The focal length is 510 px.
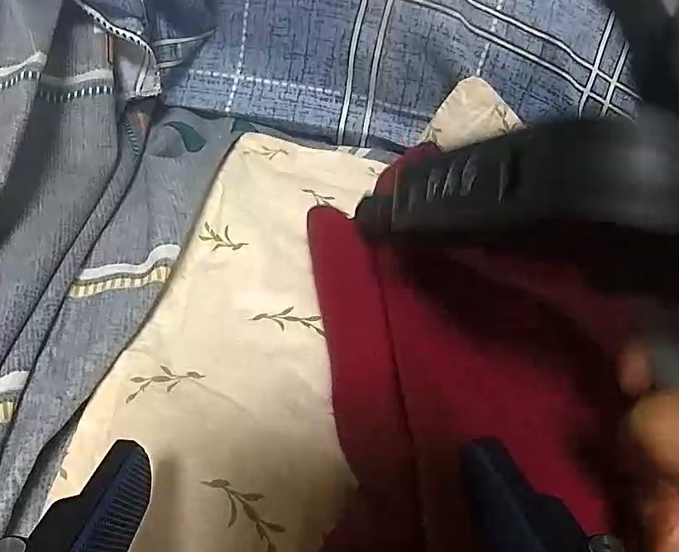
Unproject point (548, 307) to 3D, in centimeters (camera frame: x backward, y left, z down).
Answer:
(-15.3, -6.7, 0.9)

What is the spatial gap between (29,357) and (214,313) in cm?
6.8

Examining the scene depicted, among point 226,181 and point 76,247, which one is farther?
point 226,181

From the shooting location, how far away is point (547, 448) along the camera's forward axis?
0.12 metres

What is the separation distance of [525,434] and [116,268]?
15.7cm

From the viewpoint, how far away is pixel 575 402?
0.431 ft

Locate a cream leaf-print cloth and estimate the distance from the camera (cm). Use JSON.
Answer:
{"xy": [217, 375], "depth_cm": 15.5}

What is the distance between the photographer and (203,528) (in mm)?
120

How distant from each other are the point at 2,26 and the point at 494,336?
256 mm

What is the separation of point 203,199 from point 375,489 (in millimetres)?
149

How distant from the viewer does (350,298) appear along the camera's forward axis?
16.6cm

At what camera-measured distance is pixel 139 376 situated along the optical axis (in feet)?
0.50

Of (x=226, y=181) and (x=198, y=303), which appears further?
(x=226, y=181)

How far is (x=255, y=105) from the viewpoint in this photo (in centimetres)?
30.2

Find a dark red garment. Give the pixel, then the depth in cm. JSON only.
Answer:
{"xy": [432, 408], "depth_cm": 13.1}

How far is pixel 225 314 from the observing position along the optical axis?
0.577ft

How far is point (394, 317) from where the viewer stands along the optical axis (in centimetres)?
15.5

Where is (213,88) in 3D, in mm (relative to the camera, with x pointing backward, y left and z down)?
(-303, 79, -121)

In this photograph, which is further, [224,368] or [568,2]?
[568,2]
